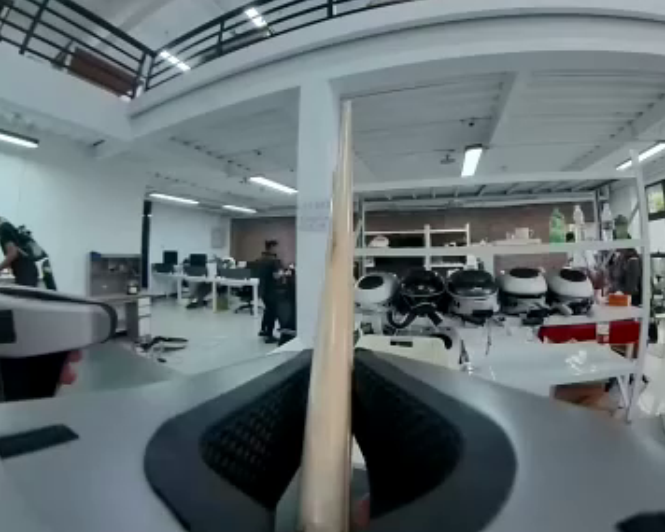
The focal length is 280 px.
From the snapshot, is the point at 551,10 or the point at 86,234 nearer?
the point at 551,10

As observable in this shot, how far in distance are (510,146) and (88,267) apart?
583.7 cm

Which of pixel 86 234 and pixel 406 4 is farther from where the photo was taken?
pixel 86 234

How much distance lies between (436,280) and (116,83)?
394.1cm

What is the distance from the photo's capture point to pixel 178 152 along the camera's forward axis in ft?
10.218

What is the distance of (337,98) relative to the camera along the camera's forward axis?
5.883 feet

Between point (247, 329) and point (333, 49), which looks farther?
point (247, 329)

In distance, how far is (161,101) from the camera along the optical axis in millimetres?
2194

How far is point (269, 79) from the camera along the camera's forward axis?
1.784m

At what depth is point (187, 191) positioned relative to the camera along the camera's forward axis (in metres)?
4.849

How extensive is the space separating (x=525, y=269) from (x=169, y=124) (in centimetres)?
313.0

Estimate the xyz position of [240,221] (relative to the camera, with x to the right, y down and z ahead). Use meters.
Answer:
(-1.877, -0.864, 5.497)

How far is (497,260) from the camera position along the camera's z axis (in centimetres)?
538.9

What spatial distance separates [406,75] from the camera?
1564 mm

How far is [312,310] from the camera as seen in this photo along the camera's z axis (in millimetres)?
1813

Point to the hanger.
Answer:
[329, 340]

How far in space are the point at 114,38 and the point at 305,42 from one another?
9.841ft

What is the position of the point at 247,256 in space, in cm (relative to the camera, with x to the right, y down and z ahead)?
(-168.7, -15.5, 551.2)
